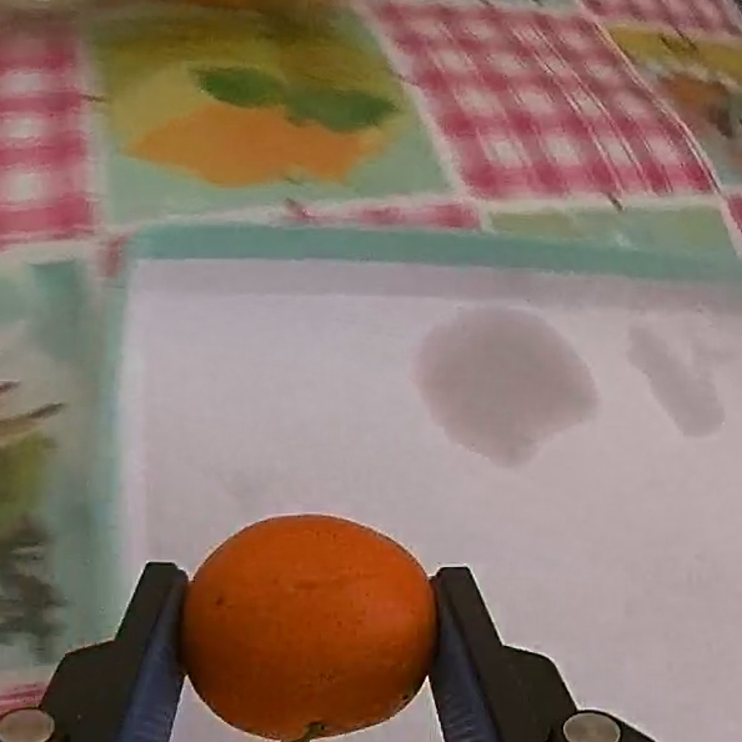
In which direction, left or right, would the white tray at 691,549 travel across the frame if it were brought toward the middle? left
Which way should the white tray at 691,549 be pushed to move it toward the middle of the photo, right or left? left
